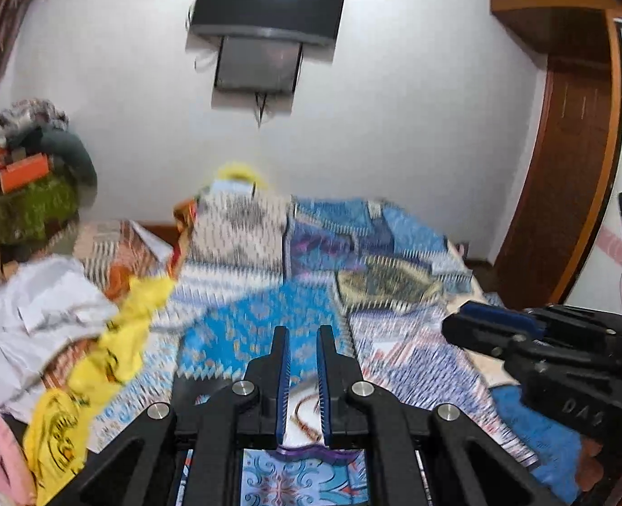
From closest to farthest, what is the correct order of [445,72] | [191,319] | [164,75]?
[191,319], [164,75], [445,72]

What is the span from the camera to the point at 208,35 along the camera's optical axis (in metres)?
1.01

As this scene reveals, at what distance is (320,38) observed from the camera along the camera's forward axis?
1.09m

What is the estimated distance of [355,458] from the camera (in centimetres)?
22.1

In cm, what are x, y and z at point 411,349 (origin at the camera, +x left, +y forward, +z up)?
(-14.1, 35.5, -13.3)

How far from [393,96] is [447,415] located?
1663 millimetres

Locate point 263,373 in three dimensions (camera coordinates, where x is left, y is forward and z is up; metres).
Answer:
(0.016, 0.089, -0.041)

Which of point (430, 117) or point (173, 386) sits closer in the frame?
point (173, 386)

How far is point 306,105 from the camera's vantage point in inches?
52.00

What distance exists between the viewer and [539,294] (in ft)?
4.85

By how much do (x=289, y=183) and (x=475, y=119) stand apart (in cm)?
134.3

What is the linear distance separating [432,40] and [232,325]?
183.4 centimetres

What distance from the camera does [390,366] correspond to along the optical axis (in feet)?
1.12

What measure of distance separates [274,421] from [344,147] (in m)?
1.56

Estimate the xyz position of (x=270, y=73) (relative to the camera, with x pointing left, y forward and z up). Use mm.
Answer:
(189, 1142, 874)

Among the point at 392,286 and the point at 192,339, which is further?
the point at 392,286

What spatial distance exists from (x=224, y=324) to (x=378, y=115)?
146.6 centimetres

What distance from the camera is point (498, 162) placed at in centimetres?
168.1

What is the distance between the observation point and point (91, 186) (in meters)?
1.23

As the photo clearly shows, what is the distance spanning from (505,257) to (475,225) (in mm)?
412

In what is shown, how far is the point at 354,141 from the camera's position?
1.47 metres

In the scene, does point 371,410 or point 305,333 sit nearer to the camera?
point 371,410

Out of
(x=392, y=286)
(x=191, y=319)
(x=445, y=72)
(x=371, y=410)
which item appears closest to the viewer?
(x=371, y=410)
